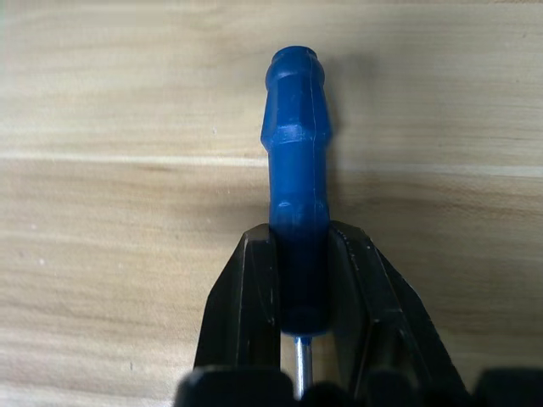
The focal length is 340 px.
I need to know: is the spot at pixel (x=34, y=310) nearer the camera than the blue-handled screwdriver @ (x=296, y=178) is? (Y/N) N
